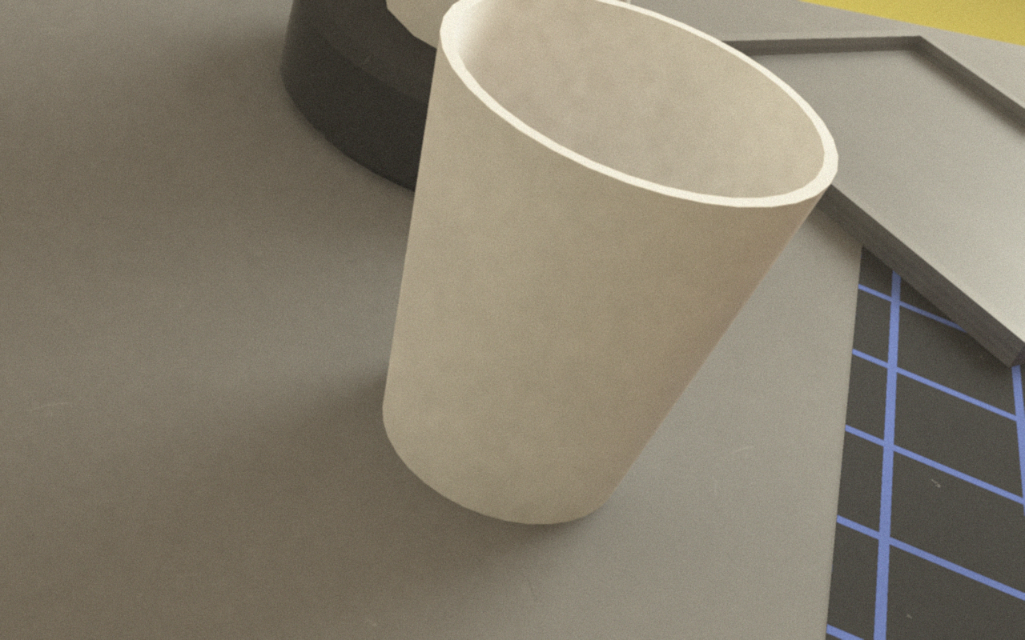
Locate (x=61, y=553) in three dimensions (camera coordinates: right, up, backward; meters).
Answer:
(-0.088, -0.046, -0.279)

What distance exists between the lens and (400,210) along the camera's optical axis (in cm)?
41.9

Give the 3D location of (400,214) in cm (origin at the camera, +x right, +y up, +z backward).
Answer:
(-3.3, 3.1, -41.7)

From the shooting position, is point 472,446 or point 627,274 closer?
point 627,274

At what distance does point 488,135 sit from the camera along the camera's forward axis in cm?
27.0

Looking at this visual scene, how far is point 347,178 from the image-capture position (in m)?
0.42

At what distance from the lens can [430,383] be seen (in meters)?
0.31

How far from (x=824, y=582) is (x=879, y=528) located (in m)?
0.03

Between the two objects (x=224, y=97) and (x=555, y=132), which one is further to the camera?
(x=224, y=97)

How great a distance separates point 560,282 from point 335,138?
0.17m

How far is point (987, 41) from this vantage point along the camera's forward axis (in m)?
0.72

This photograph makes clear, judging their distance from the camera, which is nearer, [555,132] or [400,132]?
[555,132]

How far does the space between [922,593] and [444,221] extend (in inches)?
6.14

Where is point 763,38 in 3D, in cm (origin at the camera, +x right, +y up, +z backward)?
(10.4, 11.7, -59.3)

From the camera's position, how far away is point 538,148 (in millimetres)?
263

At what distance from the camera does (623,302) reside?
0.917 feet

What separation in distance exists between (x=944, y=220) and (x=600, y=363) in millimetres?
274

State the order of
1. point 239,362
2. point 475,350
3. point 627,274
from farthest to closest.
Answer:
point 239,362 > point 475,350 > point 627,274

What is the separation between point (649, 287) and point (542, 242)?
0.074ft

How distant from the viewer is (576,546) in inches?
12.85

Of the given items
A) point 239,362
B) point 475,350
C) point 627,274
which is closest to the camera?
point 627,274

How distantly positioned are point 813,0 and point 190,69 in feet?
9.77

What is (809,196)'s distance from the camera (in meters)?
0.28
